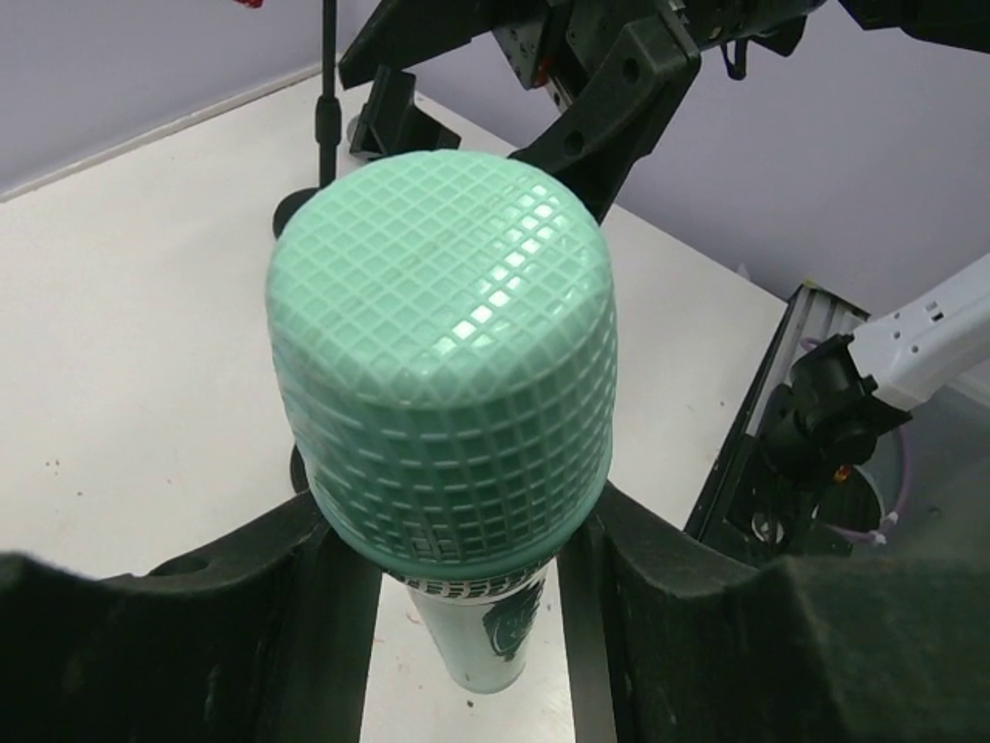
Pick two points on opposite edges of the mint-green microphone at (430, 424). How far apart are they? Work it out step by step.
Actual size: about 3.8 cm
Opposite edges: (296, 438), (613, 406)
Size in the image = sqrt((613 - 296)^2 + (438 - 406)^2) = 319 px
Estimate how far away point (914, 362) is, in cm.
44.2
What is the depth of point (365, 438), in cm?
6.1
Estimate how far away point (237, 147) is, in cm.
71.0
